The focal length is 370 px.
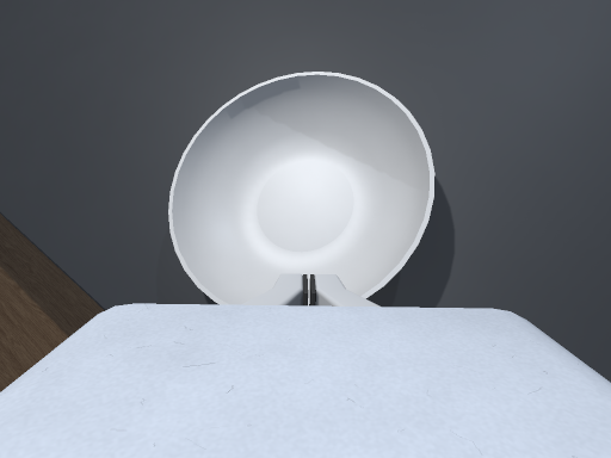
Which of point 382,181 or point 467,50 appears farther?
point 467,50

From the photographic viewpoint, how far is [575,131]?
26.5 cm

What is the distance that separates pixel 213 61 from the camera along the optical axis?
373mm

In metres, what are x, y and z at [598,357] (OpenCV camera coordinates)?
(0.171, 0.075, 0.218)

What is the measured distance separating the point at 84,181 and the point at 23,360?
126.2 cm

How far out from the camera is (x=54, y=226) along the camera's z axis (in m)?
0.351

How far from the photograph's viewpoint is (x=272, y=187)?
304mm

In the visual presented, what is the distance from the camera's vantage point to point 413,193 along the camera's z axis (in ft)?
0.822

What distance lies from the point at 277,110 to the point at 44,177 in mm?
253

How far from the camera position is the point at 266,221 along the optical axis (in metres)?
0.295

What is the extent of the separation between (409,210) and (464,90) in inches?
4.83

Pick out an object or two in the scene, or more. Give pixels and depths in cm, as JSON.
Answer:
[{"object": "bowl", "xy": [301, 187], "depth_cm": 29.7}]

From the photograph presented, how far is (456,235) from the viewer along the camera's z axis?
261 mm

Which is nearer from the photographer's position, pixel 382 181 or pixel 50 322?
pixel 382 181

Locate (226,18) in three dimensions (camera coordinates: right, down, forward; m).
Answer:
(-0.083, -0.219, 0.389)

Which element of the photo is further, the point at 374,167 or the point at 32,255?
the point at 32,255

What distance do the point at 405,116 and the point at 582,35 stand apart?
16.5 centimetres

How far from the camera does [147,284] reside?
1.005 feet
